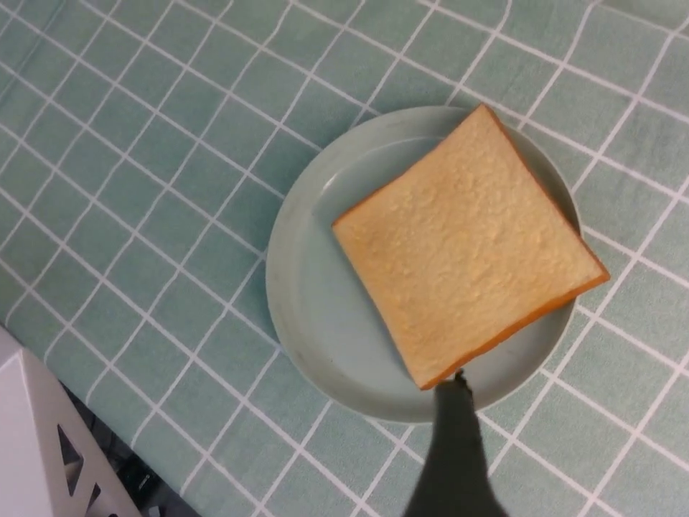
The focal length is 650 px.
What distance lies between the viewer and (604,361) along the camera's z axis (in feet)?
1.143

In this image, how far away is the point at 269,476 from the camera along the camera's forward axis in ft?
1.281

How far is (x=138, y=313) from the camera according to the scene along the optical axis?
452mm

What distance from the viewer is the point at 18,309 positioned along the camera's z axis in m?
0.487

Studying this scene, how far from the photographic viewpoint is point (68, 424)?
530mm

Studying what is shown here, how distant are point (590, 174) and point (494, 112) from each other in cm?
6.6

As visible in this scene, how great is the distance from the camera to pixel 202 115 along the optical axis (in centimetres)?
47.8

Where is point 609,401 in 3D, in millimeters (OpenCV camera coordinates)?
(140, 75, 342)

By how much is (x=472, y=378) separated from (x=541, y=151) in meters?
0.134

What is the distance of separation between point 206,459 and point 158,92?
0.893 feet

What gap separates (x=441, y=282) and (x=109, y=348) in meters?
0.241

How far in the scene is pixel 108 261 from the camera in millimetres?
472

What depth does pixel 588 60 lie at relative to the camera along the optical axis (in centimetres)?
39.2

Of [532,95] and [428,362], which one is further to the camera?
[532,95]

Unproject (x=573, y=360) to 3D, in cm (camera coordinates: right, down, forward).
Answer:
(12.4, 5.6, 35.4)

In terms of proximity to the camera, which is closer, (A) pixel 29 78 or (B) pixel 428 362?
(B) pixel 428 362

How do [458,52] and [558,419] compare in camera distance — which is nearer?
[558,419]

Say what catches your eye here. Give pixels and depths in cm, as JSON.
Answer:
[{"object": "plate", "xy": [306, 323], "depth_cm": 40.3}]
